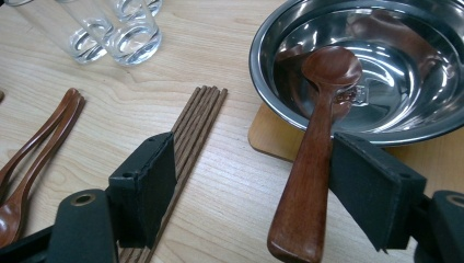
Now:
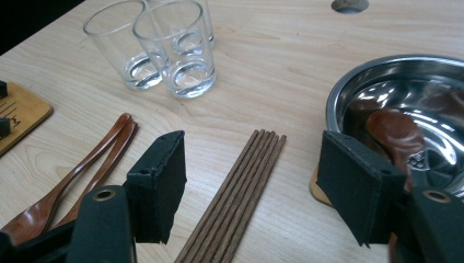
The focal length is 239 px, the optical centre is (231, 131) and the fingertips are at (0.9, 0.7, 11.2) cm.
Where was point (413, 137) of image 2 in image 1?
[352, 72]
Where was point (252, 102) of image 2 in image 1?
[196, 60]
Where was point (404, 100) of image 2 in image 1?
[331, 35]
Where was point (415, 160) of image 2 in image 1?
[355, 96]
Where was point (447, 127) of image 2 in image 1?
[382, 53]
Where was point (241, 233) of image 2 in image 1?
[179, 191]
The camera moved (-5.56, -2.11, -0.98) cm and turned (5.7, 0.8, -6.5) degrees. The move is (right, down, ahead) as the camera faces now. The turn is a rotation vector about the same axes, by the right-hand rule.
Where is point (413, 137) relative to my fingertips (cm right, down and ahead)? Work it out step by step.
Match in image 1: (352, 72)
Lens distortion: small
With the camera's turn undone = (352, 72) rotated by (-5.7, -0.8, 6.5) degrees = (350, 110)
Disparity in x = 350 - 413 = -63 px
Pixels from centre = 350 - 231 = 119 px
Depth = (focal length × move right - pixels from centre × move ahead) / disparity = (239 × (-5.56) - 119 × (-0.98)) / (-63) = (-1328.84 - (-116.62)) / (-63) = -1212.22 / (-63) = 19.2 cm
Right of the camera ≈ 14.8 cm
Down from the camera ≈ 0.5 cm
Offset = (right, down, depth) - fingertips = (14.8, 0.5, 19.2) - (0.9, 0.7, 11.2) = (13.9, -0.2, 8.0) cm
Between the fingers? no
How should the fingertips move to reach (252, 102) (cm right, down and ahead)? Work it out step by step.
Match in image 1: (196, 60)
Lens distortion: small
With the camera's turn undone = (196, 60) rotated by (-5.7, -0.8, 6.5) degrees = (200, 81)
Disparity in x = 200 - 252 = -52 px
Pixels from centre = 200 - 231 = -31 px
Depth = (focal length × move right - pixels from centre × move ahead) / disparity = (239 × (-5.56) - (-31) × (-0.98)) / (-52) = (-1328.84 - 30.38) / (-52) = -1359.22 / (-52) = 26.1 cm
Right of the camera = (x - centre x) × depth / focal length = (252 - 231) × 26.1 / 239 = 2.3 cm
Down from the camera = (y - centre y) × depth / focal length = (102 - 131) × 26.1 / 239 = -3.2 cm
Offset = (right, down, depth) - fingertips = (2.3, -3.2, 26.1) - (0.9, 0.7, 11.2) = (1.4, -3.9, 14.9) cm
Between the fingers? no
